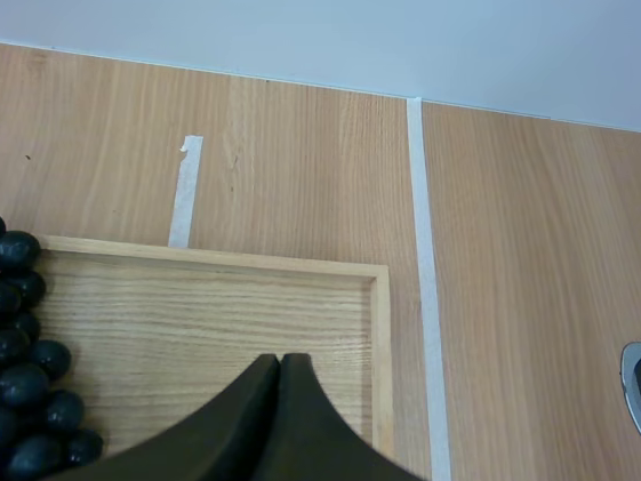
Which is further into the scene, the tray at (216, 317) or point (554, 187)?
Point (554, 187).
Which is further into the scene, the grapes at (10, 360) or point (251, 71)?
Point (251, 71).
Which is further into the scene, point (234, 269) or point (583, 133)?
Point (583, 133).
Which is further into the scene, point (35, 440) or point (21, 303)?
Point (21, 303).
